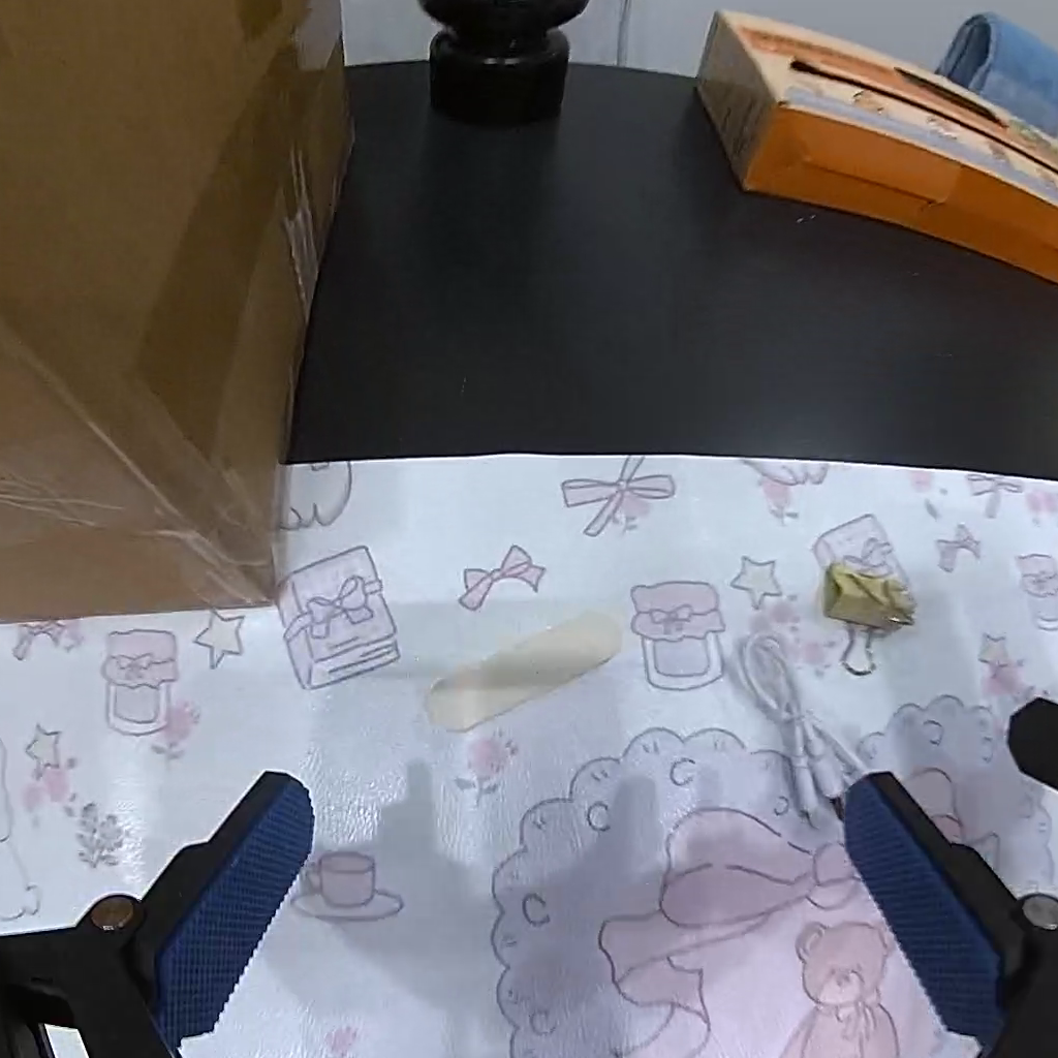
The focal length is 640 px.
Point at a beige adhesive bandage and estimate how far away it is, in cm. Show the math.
Location: (524, 667)
Edges: (429, 713), (622, 624)
Apparent span = √((622 - 429)² + (713 - 624)²) = 213 px
Real span ≈ 6.7 cm
Distance = focal length · real span / apparent span = 640 · 6.7 / 213 = 20.1 cm
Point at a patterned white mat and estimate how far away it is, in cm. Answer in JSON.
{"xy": [667, 530], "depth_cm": 21.6}
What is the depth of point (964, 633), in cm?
22.0
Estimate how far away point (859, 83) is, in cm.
24.7
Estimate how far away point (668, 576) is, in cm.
21.1
